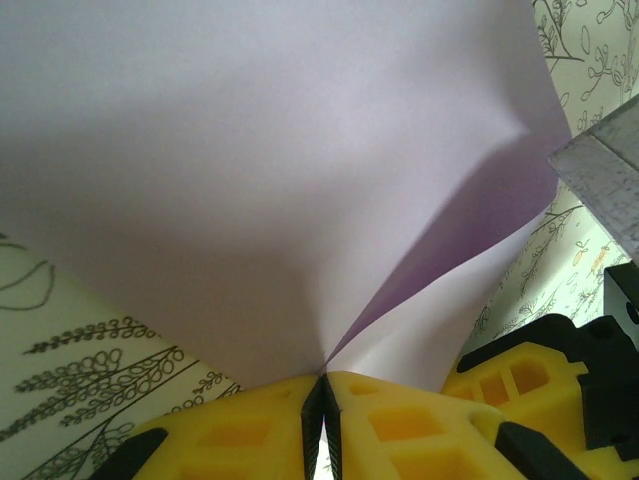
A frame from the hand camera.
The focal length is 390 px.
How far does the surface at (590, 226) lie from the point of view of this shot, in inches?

Depth: 7.2 in.

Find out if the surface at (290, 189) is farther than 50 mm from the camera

yes

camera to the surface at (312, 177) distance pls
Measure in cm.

Roughly 7.0 cm.

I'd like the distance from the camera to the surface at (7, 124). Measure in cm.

Approximately 4.2 cm.

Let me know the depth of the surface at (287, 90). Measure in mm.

It's roughly 61 mm from the lens.

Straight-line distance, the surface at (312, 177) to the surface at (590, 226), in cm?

Approximately 17.1 cm.

